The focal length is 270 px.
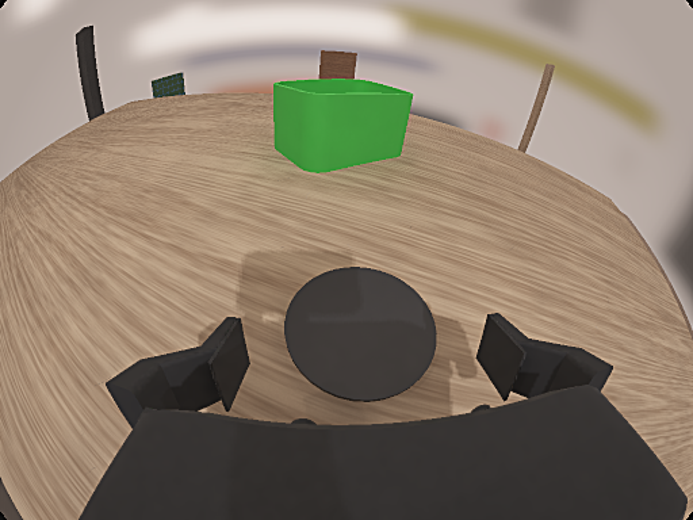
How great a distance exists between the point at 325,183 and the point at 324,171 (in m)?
0.025

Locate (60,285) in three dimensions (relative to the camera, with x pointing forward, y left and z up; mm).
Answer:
(137, 256, -22)

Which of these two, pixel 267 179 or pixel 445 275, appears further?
pixel 267 179

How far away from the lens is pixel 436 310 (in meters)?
0.169

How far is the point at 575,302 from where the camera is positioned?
0.185m

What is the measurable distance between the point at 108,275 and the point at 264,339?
0.150 m

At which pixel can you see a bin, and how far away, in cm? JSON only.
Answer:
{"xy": [339, 122], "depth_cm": 25.3}

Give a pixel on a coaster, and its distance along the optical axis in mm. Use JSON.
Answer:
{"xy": [360, 333], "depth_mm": 148}

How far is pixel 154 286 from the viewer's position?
15.7 centimetres

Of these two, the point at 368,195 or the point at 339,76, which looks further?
the point at 339,76

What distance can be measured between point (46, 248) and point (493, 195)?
0.553 meters

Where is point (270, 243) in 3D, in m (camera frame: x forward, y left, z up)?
(0.199, 0.059, 0.013)

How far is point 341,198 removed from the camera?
0.253m

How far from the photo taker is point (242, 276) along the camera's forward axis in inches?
6.83

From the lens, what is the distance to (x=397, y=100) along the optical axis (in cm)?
27.6

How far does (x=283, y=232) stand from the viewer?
0.210 meters

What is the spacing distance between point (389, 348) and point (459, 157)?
36.0cm

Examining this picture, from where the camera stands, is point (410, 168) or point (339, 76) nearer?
point (410, 168)

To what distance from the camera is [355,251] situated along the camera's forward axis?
0.202 meters
